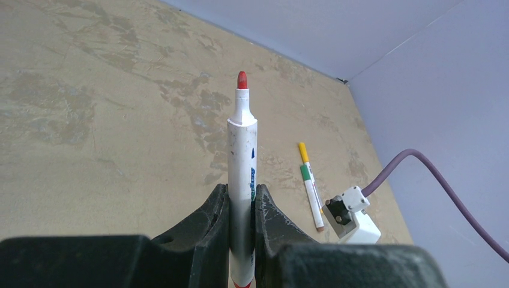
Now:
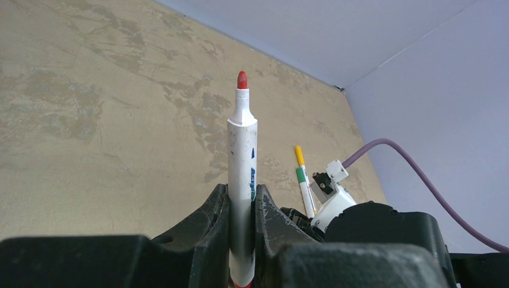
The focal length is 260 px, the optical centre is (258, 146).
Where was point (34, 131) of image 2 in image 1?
[22, 138]
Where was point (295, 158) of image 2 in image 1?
[299, 155]
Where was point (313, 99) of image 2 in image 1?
[315, 93]
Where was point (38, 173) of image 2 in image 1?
[27, 182]
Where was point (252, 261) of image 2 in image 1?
moved
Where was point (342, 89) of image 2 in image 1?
[345, 81]
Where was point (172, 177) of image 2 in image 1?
[171, 180]
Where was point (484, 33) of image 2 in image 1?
[494, 18]
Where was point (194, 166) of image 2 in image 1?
[193, 168]
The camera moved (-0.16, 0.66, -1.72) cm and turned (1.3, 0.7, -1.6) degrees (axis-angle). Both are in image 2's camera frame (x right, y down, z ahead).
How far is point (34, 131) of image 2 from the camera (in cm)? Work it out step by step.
In image 1: (22, 138)
Lens distortion: small
Corrected for the turn = (22, 138) rotated by (-1.3, -0.7, 1.6) degrees = (17, 137)
Shift in x = 17 − 34 = -17 px
Pixels from centre = 17 − 258 = -241 px
Depth = (focal length × move right − pixels from centre × move ahead) / shift = (260 × (-0.16) − (-241) × (-1.72)) / (-17) = (-41.6 − 414.52) / (-17) = -456.12 / (-17) = 26.8 cm
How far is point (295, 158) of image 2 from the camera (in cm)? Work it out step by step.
In image 1: (299, 155)
Lens distortion: small
Corrected for the turn = (299, 155) rotated by (-1.3, -0.7, 1.6) degrees = (295, 162)
Shift in y = 162 − 158 = 4 px, too small to triangulate
Depth ≈ 53.3 cm
